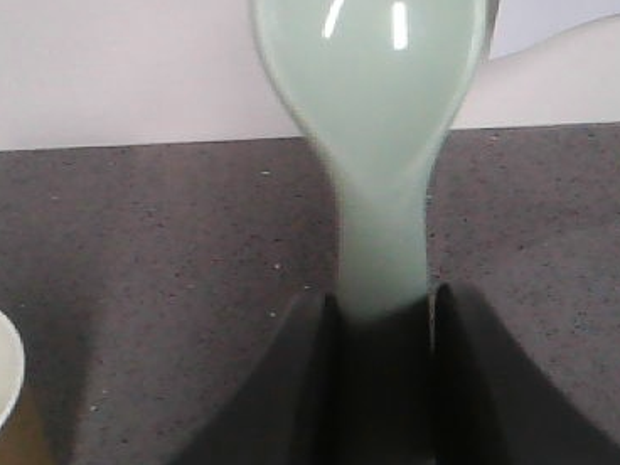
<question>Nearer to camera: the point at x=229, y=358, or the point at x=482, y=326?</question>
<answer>The point at x=482, y=326 is in front.</answer>
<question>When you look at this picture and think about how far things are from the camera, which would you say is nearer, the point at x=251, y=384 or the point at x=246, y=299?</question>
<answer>I'd say the point at x=251, y=384.</answer>
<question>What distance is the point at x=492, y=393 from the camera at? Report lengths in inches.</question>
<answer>Around 3.5 inches.</answer>
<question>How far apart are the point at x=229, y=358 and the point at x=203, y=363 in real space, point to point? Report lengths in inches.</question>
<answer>The distance is about 0.6 inches.</answer>
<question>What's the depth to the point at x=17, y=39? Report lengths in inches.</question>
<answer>22.3 inches.</answer>
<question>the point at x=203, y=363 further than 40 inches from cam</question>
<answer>nope</answer>
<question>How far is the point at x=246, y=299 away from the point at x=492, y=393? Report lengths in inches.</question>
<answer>Roughly 17.9 inches in a straight line.</answer>
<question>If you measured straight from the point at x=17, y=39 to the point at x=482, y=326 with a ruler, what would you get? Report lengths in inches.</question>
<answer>Roughly 20.9 inches.</answer>
